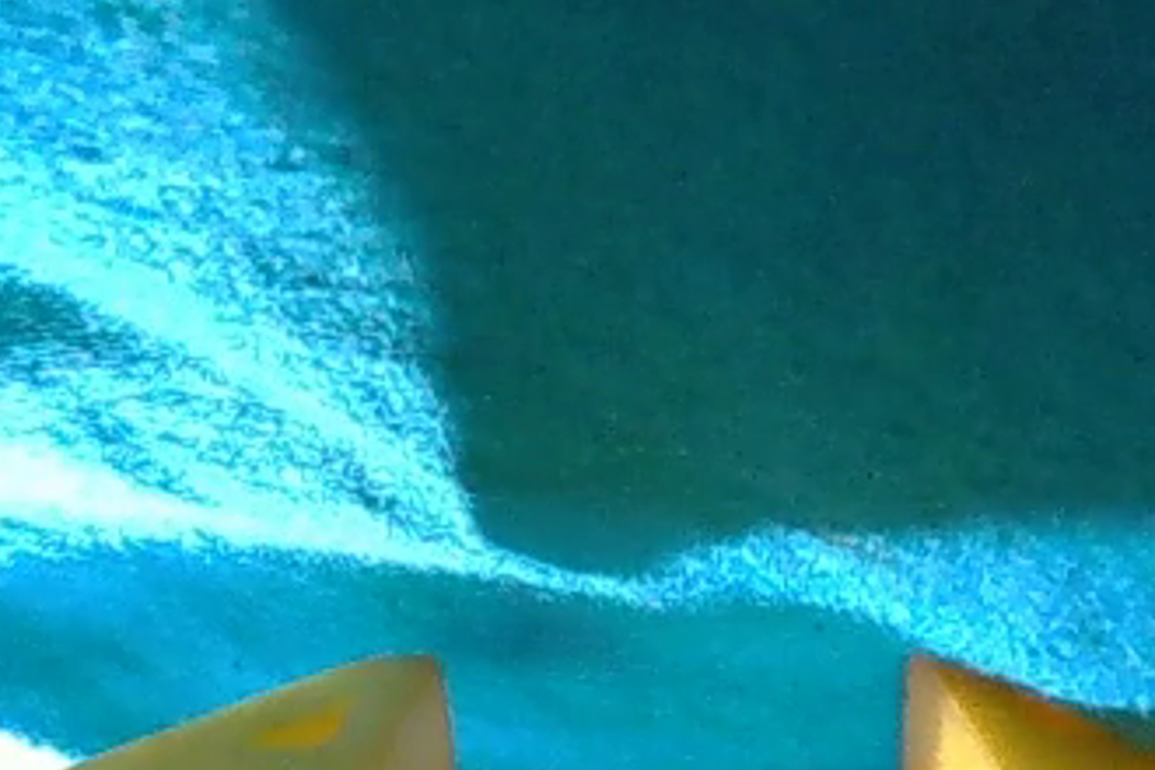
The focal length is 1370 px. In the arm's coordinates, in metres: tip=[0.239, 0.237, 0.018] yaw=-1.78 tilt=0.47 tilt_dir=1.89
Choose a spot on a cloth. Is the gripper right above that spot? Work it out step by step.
Cloth: at (694, 621)
Spot straight below the gripper: (727, 627)
Error right in the image ≈ -0.002 m
Error up in the image ≈ 0.000 m
Image right, in the arm's axes = (cos(yaw), sin(yaw)) = (cos(-1.78), sin(-1.78)) = (-0.208, -0.978)
Image up, in the arm's axes = (-sin(yaw), cos(yaw)) = (0.978, -0.208)
Move = error right × image right + error up × image up = -0.002 × (-0.208, -0.978) + 0.000 × (0.978, -0.208) = (0.000, 0.002) m
New position = tip + move = (0.239, 0.237) + (0.000, 0.002) = (0.239, 0.239) m
Length of the move = √(0.000² + 0.002²) = 0.002 m
Lined up (within 0.02 m)? 0.002 < 0.02, so yes
